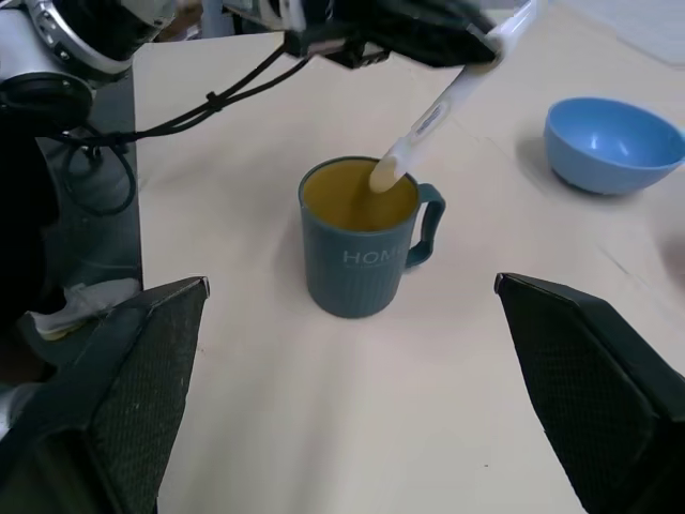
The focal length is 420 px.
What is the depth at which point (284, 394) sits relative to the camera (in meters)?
0.279

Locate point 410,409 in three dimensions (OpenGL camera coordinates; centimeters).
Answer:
(4.8, -10.0, -27.4)

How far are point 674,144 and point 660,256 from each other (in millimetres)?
128

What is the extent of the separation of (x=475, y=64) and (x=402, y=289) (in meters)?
0.184

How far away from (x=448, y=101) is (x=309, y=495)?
228 mm

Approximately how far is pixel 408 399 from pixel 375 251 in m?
0.103

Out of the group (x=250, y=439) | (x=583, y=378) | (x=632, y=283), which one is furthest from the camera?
(x=632, y=283)

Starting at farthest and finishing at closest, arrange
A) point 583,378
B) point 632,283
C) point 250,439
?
1. point 632,283
2. point 250,439
3. point 583,378

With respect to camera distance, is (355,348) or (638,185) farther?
(638,185)

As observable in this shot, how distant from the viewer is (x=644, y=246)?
14.68 inches

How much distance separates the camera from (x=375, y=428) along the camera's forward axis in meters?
0.265

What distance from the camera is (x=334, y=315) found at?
318mm

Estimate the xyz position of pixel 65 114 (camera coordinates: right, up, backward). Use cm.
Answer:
(-19.1, 10.1, -29.6)

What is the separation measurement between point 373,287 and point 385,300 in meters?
0.029

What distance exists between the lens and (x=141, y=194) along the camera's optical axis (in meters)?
0.410

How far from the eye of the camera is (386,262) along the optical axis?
272 millimetres

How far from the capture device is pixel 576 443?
7.1 cm

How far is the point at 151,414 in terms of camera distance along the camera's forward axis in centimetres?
6.9

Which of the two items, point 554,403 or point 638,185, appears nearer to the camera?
point 554,403

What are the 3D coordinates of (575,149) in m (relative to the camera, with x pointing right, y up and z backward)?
(0.223, 0.099, -0.389)

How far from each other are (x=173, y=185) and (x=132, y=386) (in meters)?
0.388

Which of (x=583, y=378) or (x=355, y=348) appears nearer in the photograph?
(x=583, y=378)

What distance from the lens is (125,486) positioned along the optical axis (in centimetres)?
6.1
